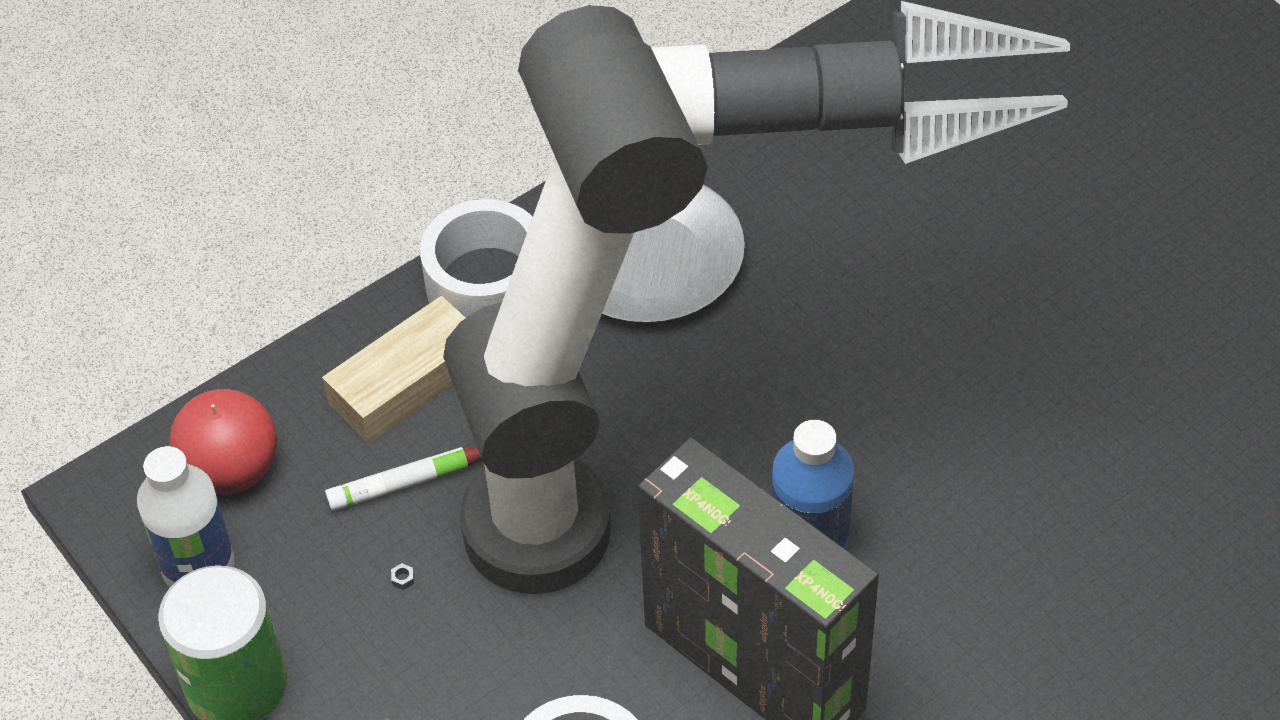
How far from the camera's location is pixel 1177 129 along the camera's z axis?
2.058 m

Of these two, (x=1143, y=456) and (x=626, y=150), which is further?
(x=1143, y=456)

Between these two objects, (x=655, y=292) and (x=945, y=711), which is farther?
(x=655, y=292)

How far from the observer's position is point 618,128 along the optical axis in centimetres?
146.1

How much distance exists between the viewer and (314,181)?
3.054 metres

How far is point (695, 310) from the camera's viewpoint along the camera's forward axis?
1.935 metres

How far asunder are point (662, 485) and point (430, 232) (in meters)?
0.411

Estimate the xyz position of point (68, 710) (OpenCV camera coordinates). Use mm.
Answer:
(-614, 377, 2616)

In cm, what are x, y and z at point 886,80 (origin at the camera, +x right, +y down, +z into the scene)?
(16.0, -18.1, 158.0)

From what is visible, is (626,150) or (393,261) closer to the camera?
(626,150)

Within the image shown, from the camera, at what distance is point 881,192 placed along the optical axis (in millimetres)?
2026

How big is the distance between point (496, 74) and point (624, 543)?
1431 millimetres

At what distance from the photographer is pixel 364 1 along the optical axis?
324.1 centimetres

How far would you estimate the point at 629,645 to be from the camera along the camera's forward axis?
5.826ft

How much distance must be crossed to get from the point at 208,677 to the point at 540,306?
1.172 feet

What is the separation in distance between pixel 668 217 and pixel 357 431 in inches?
18.33

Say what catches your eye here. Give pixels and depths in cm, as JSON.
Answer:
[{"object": "bottle", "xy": [182, 516], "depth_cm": 173.5}]

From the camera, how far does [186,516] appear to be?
173.6 cm
